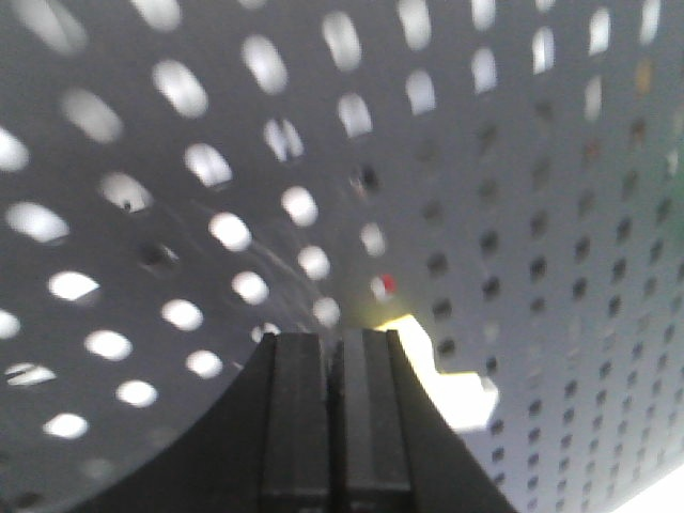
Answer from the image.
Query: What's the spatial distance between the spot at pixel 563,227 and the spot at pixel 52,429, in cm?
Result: 15.0 centimeters.
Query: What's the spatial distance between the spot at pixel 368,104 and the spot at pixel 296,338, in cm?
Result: 5.5 centimeters.
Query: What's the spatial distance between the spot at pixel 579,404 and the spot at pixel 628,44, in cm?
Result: 13.6 centimeters.
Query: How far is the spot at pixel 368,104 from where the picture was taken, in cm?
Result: 12.1 centimeters.
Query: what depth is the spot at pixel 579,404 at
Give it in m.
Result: 0.209 meters.
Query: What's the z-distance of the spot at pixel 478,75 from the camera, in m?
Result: 0.128 meters.
